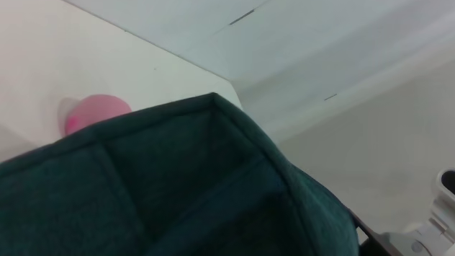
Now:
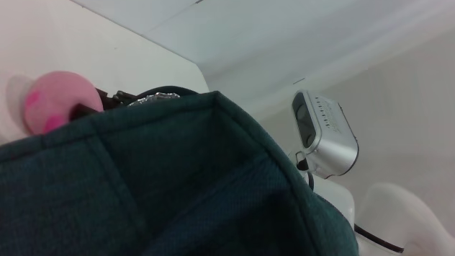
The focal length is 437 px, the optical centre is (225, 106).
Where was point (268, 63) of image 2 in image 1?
[300, 80]
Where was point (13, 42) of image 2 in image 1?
[63, 65]
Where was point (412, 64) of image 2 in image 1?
[448, 80]
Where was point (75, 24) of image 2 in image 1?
[118, 47]
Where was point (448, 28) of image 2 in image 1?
out of view
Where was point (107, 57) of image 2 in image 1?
[146, 77]
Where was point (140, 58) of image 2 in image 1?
[176, 77]
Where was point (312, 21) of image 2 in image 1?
[344, 38]
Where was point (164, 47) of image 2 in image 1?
[199, 66]
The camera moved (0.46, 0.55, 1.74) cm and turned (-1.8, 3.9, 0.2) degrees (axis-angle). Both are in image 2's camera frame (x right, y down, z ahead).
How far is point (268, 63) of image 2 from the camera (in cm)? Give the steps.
Same point in image 1: (300, 80)
Lens distortion: small
Without the rotation = (300, 80) rotated by (1.8, -3.9, -0.2) degrees = (270, 66)
Parallax in y = 66 - 63 = 3 px, too small to triangulate
Estimated depth ≈ 107.3 cm
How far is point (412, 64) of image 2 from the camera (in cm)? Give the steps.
Same point in image 1: (448, 80)
Lens distortion: small
Without the rotation = (448, 80) rotated by (1.8, -3.9, -0.2) degrees = (412, 67)
Parallax in y = 67 - 64 = 3 px, too small to triangulate
Estimated depth ≈ 164.2 cm
